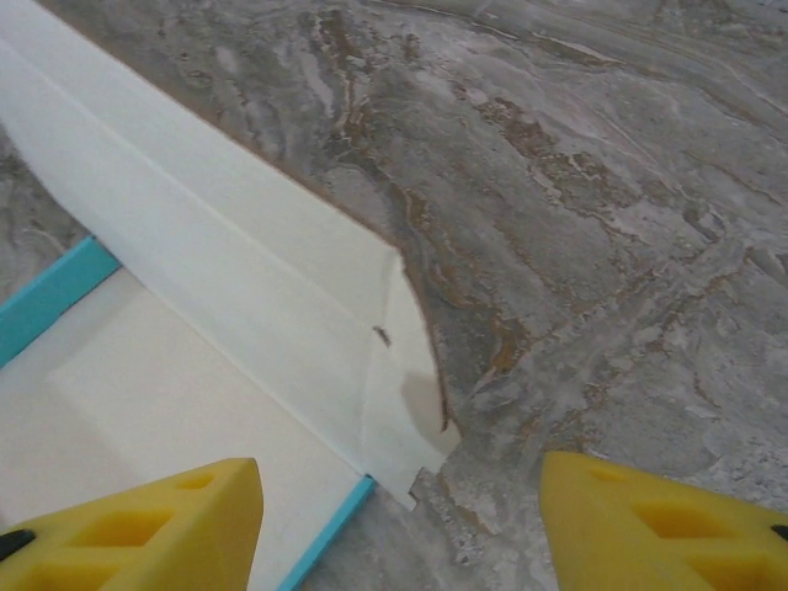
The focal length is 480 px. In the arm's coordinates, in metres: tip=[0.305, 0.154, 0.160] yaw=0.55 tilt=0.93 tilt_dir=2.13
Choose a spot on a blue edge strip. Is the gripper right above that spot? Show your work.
Blue edge strip: at (33, 308)
Where the gripper would land: (406, 520)
Gap right in the image ≈ -0.194 m
Gap up in the image ≈ 0.103 m
Image right, in the arm's axes = (cos(yaw), sin(yaw)) = (cos(0.55), sin(0.55)) = (0.853, 0.523)
Image up, in the arm's axes = (-sin(yaw), cos(yaw)) = (-0.523, 0.853)
Move = gap right × image right + gap up × image up = -0.194 × (0.853, 0.523) + 0.103 × (-0.523, 0.853) = (-0.219, -0.014) m
New position = tip + move = (0.305, 0.154) + (-0.219, -0.014) = (0.086, 0.140) m
Length of the move = √((-0.219)² + (-0.014)²) = 0.219 m
Lined up (within 0.02 m)? 0.219 ≥ 0.02, so no
